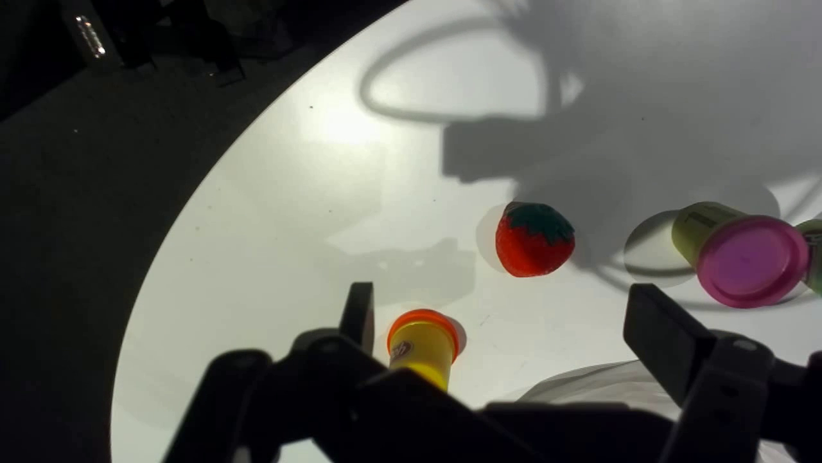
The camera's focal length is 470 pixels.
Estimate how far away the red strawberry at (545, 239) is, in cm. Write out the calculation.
True size: about 4.4 cm
Opposite edges: (496, 239), (574, 239)
Size in pixels = 574 - 496 = 78 px
Depth = focal length * true size / size in pixels = 470 * 4.4 / 78 = 26.5 cm
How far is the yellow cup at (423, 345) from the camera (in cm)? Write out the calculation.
True size: about 4.9 cm
Opposite edges: (388, 335), (456, 355)
Size in pixels = sqrt((456 - 388)^2 + (355 - 335)^2) = 71 px
Depth = focal length * true size / size in pixels = 470 * 4.9 / 71 = 32.4 cm
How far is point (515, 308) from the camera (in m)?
0.33
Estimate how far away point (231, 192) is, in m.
0.31
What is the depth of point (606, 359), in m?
0.33
